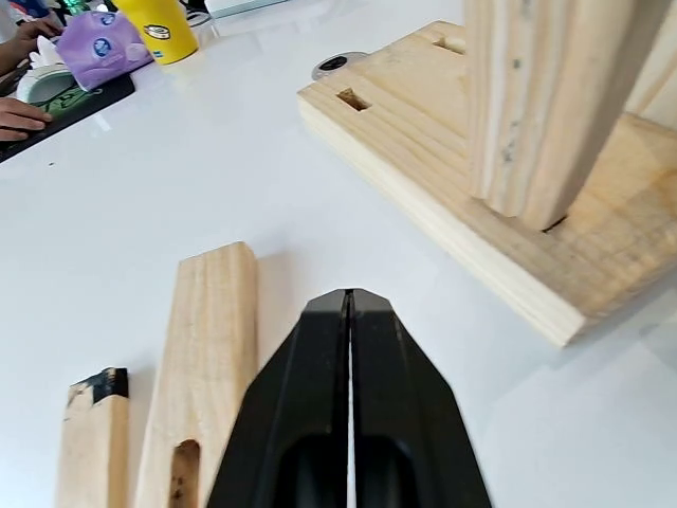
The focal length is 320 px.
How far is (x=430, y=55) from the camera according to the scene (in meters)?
0.232

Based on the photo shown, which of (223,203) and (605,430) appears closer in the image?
(605,430)

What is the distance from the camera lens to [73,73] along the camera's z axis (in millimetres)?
468

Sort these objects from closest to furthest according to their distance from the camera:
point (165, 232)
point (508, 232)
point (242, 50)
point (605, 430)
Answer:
point (605, 430) < point (508, 232) < point (165, 232) < point (242, 50)

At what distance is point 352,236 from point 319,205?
37 mm

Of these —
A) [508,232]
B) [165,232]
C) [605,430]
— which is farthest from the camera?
[165,232]

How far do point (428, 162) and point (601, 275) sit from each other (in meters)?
0.091

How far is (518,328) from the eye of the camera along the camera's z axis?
130mm

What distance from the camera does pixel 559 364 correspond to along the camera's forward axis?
0.119 m

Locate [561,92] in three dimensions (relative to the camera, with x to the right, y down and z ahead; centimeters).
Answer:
(5.7, -4.9, 8.5)

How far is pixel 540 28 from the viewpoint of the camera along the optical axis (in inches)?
3.06

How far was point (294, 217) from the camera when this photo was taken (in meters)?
0.199

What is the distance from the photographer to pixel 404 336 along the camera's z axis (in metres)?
0.071

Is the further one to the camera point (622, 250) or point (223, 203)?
point (223, 203)

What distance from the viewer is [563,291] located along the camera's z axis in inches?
4.34

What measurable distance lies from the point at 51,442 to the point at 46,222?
20.9cm

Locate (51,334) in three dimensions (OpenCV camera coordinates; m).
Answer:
(-0.175, 0.035, 0.190)

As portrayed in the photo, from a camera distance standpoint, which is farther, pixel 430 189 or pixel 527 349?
pixel 430 189

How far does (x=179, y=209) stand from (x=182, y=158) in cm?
7.3

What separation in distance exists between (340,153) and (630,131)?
0.519ft

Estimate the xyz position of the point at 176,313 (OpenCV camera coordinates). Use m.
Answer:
(-0.078, 0.017, 0.148)

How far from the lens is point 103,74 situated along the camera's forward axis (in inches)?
19.14

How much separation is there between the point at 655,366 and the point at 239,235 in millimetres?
206
